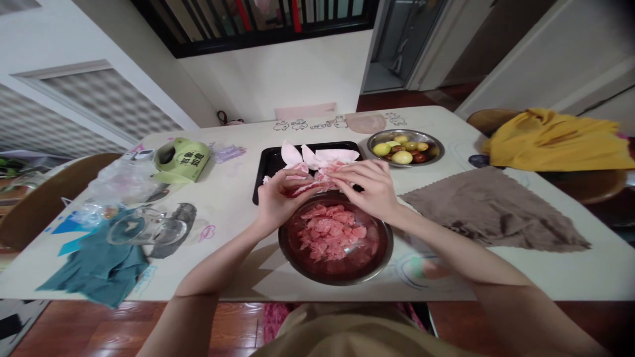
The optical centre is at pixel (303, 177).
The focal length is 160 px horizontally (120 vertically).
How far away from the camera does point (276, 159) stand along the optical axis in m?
0.561

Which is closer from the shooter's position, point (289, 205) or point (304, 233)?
point (289, 205)

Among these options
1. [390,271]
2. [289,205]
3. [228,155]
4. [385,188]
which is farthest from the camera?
[228,155]

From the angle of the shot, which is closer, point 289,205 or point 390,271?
point 289,205

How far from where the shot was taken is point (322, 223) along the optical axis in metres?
0.340

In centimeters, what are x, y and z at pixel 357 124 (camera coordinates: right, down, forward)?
(22.1, -28.7, 63.5)

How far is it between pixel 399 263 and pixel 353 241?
0.334 feet

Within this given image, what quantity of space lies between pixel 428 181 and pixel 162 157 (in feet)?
2.834

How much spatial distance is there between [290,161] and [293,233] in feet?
0.945

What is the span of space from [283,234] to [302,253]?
2.61 inches

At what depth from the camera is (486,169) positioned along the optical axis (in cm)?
43.9

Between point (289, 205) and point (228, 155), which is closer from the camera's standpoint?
point (289, 205)

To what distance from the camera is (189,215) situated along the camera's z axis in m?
0.454

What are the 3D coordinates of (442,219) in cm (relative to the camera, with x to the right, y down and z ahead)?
(32.2, 12.8, 36.2)

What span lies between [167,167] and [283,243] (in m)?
0.489

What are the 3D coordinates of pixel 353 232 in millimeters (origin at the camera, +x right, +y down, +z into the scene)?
(108, 158, 336)

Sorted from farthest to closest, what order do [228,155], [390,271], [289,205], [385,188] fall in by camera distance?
[228,155] → [390,271] → [289,205] → [385,188]

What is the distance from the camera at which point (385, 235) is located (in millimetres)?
299

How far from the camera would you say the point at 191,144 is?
560 mm

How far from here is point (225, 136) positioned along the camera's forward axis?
71.1 centimetres

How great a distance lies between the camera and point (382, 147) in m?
0.461

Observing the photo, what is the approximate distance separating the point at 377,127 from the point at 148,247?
0.885 meters

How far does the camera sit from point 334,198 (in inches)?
15.27
